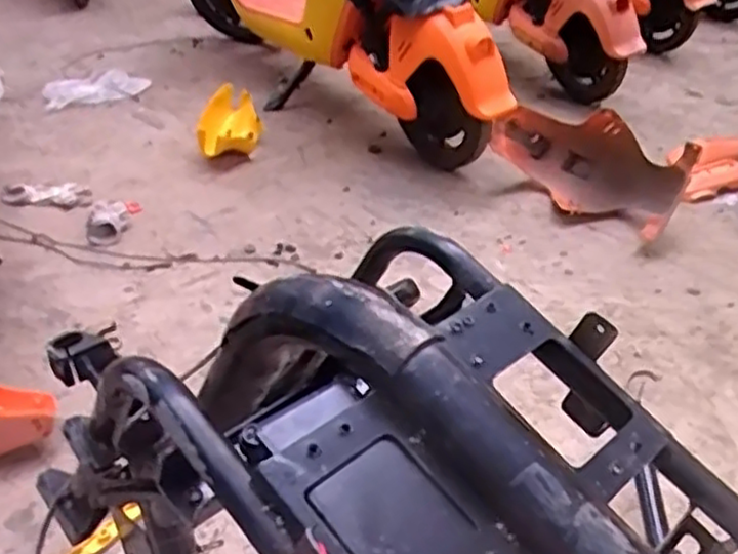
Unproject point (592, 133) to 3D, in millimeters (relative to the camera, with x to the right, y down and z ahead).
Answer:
(529, -338, 1735)

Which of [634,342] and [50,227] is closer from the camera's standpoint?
[634,342]

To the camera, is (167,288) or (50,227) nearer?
(167,288)

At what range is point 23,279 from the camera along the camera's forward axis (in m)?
1.423

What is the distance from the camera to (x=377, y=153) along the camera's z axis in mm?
2020

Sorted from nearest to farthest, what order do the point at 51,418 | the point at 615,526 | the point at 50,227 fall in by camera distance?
the point at 615,526 → the point at 51,418 → the point at 50,227

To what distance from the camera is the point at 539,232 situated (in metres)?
1.666

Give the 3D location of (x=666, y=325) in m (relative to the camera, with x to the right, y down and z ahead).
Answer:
(0.532, 0.087, 1.311)

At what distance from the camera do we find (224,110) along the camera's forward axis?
7.153ft

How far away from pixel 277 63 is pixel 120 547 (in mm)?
2090

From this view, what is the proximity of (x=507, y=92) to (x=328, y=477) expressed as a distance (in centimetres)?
145.7

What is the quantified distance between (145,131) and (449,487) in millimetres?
2242

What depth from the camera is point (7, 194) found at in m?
1.734

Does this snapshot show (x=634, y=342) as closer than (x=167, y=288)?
Yes

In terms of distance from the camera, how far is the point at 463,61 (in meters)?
1.588

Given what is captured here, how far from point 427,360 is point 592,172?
5.128 ft

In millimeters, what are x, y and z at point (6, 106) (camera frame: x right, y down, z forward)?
(-1181, -556, 2394)

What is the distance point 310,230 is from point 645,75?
1432 millimetres

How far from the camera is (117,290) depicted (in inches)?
53.81

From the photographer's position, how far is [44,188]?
1.777 m

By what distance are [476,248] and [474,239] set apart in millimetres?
38

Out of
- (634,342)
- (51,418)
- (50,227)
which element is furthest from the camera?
(50,227)

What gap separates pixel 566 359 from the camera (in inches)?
15.85
